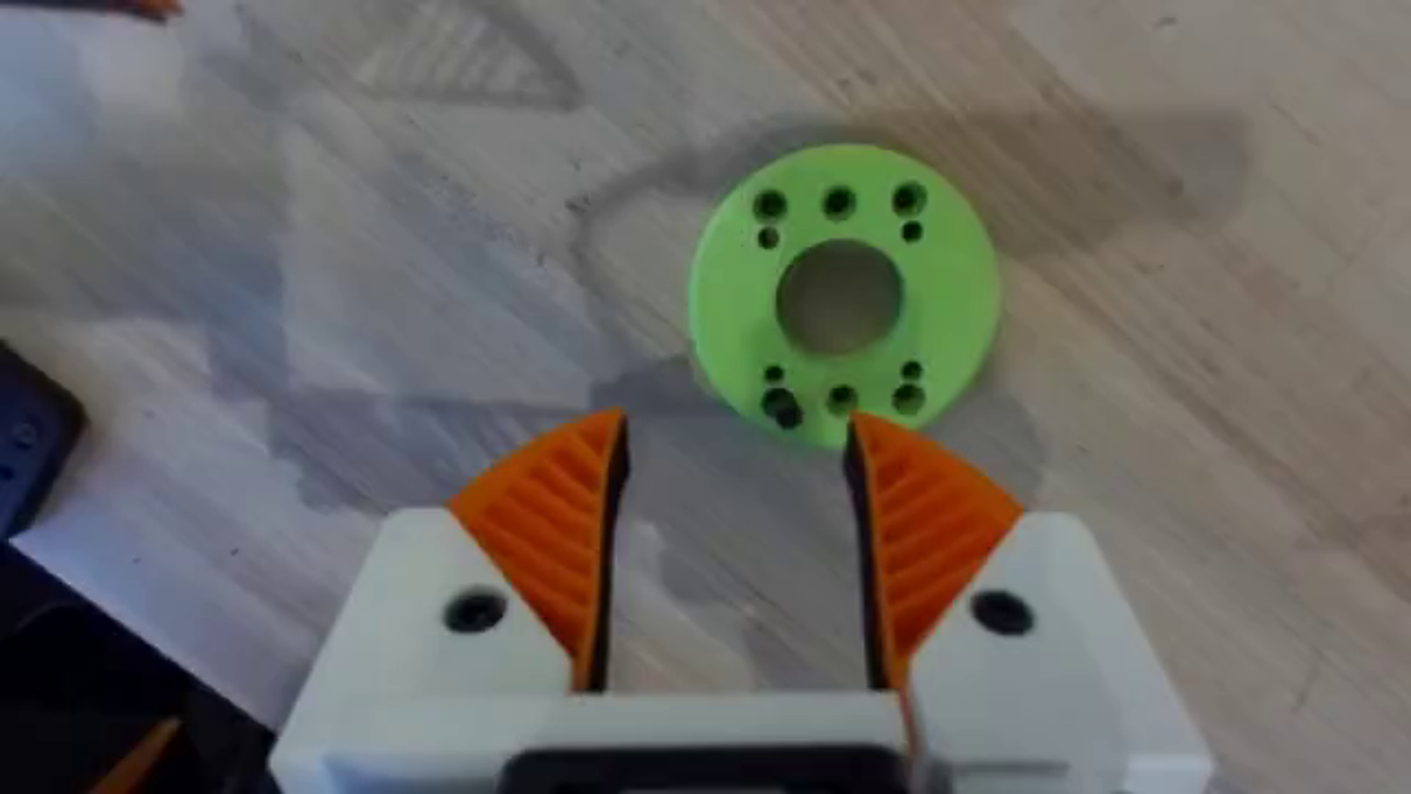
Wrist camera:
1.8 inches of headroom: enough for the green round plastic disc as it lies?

yes

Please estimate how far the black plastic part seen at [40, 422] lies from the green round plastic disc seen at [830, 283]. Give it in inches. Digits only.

10.8

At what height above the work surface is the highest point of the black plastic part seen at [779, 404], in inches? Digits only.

0.8

